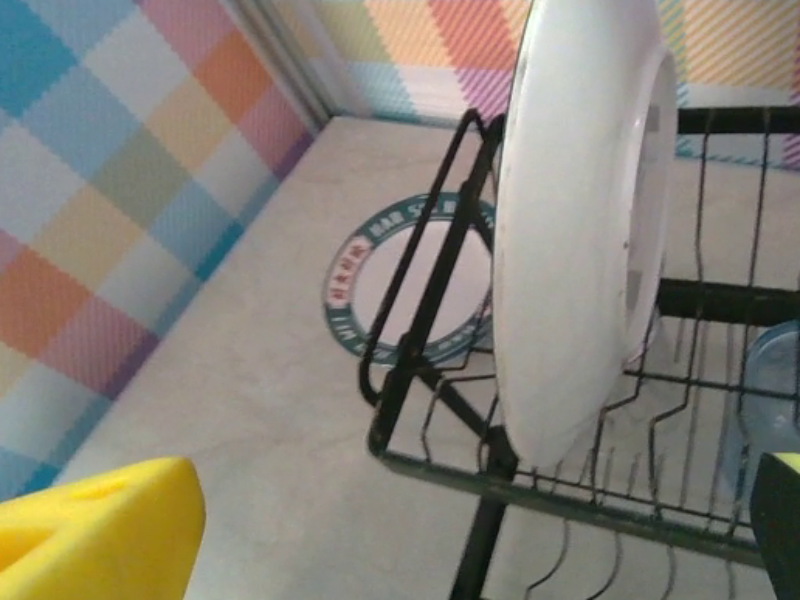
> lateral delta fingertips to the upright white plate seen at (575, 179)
Something like 2.7 cm to the right.
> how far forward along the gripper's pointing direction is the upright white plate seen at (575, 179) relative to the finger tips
Still 8.9 cm.
